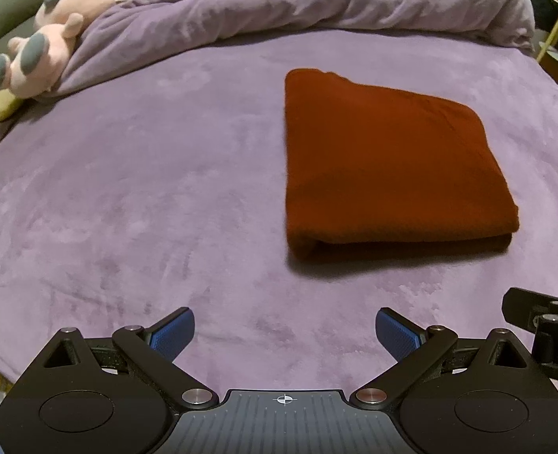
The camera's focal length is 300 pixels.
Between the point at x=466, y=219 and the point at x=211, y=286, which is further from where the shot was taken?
the point at x=211, y=286
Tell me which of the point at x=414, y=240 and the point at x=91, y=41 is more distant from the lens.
the point at x=91, y=41
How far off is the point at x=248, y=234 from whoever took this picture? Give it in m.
0.279 meters
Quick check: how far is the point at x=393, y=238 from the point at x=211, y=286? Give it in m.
0.161 meters
